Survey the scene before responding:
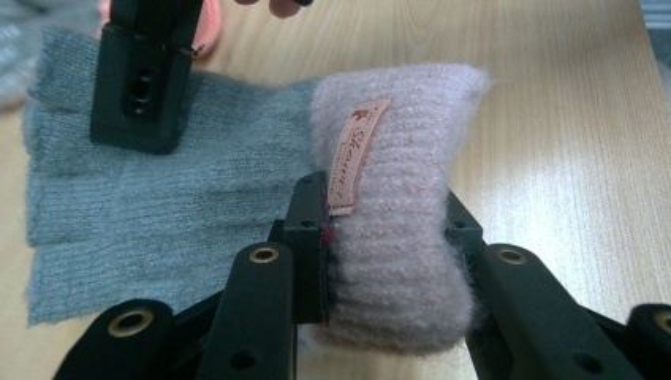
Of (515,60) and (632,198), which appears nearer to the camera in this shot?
(632,198)

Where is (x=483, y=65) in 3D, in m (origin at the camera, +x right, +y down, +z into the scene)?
(0.088, -0.074, 0.203)

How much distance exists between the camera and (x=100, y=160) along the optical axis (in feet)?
0.471

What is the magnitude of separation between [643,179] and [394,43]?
0.153 m

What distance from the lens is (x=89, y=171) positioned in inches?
5.62

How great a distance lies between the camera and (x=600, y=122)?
0.569ft

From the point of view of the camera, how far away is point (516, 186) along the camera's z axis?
166mm

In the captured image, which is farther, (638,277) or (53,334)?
(53,334)

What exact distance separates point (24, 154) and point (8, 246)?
0.233 feet

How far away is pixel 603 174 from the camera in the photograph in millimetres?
161

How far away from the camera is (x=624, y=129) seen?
170mm

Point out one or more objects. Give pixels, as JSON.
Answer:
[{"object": "grey-and-pink glove", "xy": [238, 159]}]

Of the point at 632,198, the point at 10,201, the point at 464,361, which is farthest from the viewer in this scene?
the point at 10,201

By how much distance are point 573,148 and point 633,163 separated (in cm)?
2.6

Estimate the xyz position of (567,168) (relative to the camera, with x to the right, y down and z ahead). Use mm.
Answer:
(113, -11, 166)

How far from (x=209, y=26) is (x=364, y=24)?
112 mm

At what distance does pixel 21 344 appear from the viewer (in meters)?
0.174

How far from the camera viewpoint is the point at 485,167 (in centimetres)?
17.4
